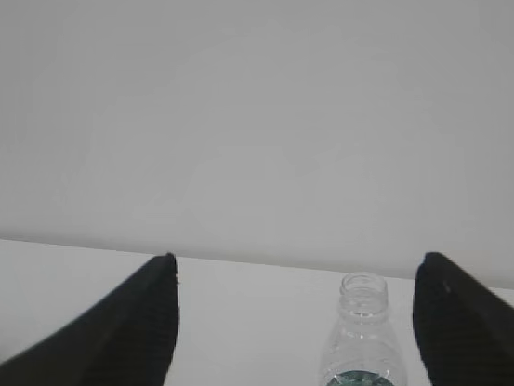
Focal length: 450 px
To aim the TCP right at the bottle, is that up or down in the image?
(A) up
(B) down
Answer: (B) down
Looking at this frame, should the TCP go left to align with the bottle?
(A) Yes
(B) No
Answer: (B) No
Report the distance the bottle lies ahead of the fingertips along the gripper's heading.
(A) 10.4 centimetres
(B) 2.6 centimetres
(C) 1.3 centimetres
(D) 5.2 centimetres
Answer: (A) 10.4 centimetres
